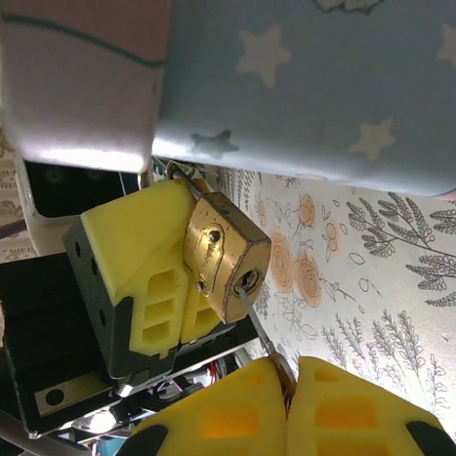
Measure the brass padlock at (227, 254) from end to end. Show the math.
Real span ≈ 3.6 cm
Edge pixels: (227, 198), (227, 322)
Span in pixels = 322 - 198 = 124 px
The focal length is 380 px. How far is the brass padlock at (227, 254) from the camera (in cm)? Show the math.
Distance from the camera = focal length × real span / span in pixels = 380 × 3.6 / 124 = 11.0 cm
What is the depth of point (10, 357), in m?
0.14
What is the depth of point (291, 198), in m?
0.22
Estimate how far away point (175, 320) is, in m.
0.14
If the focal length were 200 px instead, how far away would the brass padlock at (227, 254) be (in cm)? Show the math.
Distance from the camera = focal length × real span / span in pixels = 200 × 3.6 / 124 = 5.8 cm
